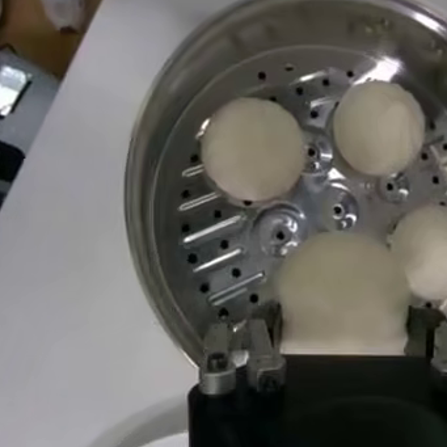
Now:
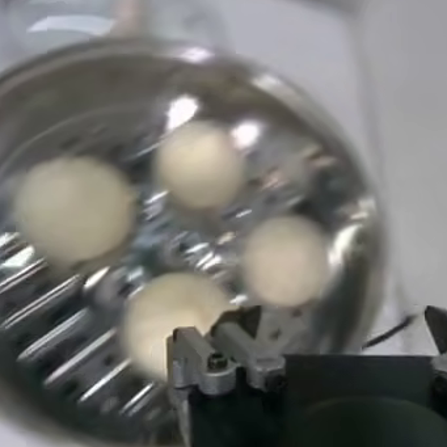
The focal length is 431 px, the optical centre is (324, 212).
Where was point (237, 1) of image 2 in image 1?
out of view
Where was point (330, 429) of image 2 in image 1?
on the gripper
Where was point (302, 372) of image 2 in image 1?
on the gripper
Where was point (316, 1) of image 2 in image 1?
out of view
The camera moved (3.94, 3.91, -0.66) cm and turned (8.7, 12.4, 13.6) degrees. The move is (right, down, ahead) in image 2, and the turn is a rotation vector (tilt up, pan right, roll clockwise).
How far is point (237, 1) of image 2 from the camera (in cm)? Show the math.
Same point in image 1: out of view, so can't triangulate
Depth by eye ≈ 65.0 cm
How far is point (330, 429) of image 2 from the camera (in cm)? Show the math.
Same point in image 1: it moves with the camera, so can't triangulate
Depth by eye ≈ 12.4 cm
